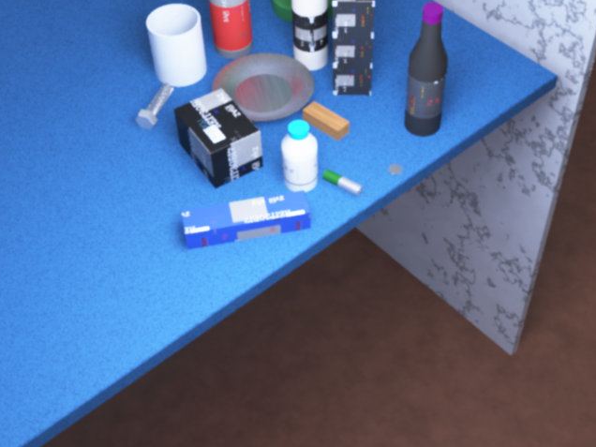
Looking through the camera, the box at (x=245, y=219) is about 137 cm away.
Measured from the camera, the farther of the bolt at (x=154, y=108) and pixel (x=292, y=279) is pixel (x=292, y=279).
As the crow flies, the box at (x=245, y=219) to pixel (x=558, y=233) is 148 cm.
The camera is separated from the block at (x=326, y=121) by 152 cm.
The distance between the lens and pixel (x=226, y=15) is 160 cm.
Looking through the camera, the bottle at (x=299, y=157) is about 140 cm away.
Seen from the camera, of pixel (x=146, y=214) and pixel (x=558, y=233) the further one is pixel (x=558, y=233).
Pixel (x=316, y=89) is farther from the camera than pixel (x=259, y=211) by 23 cm.
